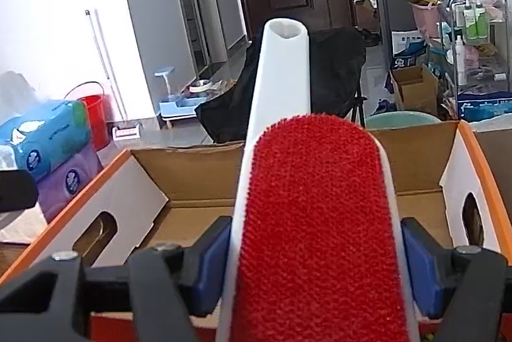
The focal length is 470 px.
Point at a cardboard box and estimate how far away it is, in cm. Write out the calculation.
Position in the image: (415, 86)
Endpoints: (395, 90), (437, 90)
Apparent size = 437 - 395 = 42 px
True size: about 20.7 cm
Depth = focal length * true size / apparent size = 470 * 20.7 / 42 = 231.6 cm
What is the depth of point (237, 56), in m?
4.26
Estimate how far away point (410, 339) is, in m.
0.10
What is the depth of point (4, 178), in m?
0.15
